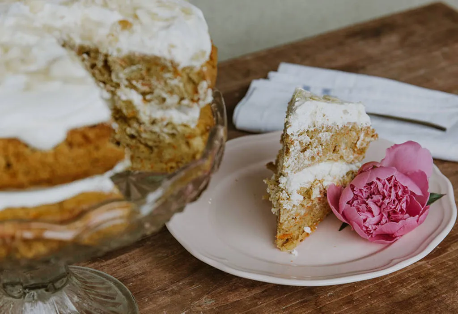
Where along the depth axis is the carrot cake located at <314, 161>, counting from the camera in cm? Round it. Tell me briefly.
70 cm.

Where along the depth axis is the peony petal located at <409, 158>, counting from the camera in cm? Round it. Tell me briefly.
70 cm.

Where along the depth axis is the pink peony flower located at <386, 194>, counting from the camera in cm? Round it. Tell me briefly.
68 cm.

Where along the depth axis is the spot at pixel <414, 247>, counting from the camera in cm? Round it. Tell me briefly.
68 cm.

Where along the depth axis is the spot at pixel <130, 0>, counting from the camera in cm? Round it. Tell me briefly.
61 cm.

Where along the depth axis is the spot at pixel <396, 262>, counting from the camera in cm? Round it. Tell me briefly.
66 cm.

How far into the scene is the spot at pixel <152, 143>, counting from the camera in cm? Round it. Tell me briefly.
That's 60 cm.

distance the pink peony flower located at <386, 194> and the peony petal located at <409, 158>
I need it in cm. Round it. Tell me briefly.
Estimated: 4 cm.

